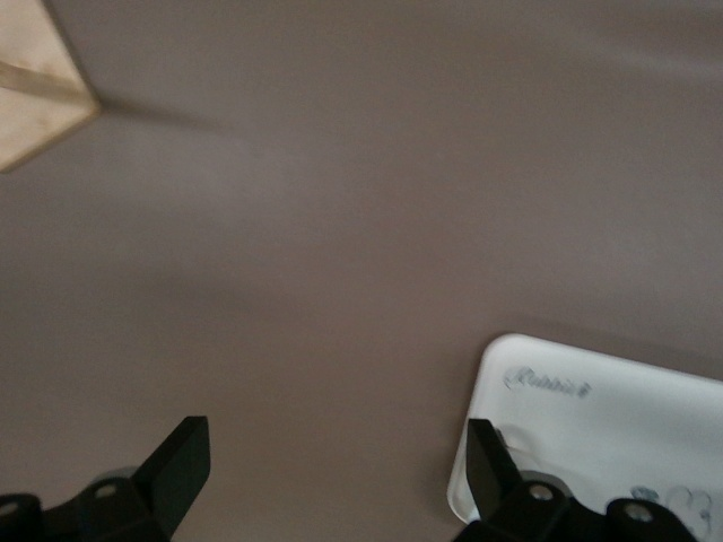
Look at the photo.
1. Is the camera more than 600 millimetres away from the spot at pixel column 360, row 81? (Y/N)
N
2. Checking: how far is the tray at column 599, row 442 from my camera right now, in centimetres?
roughly 46.5 centimetres
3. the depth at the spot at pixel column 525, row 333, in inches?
roughly 18.3 inches
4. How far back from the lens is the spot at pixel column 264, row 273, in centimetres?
roughly 49.5 centimetres
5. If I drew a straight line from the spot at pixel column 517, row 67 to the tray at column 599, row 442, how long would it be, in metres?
roughly 0.402 metres
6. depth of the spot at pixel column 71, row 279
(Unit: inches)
roughly 20.6 inches
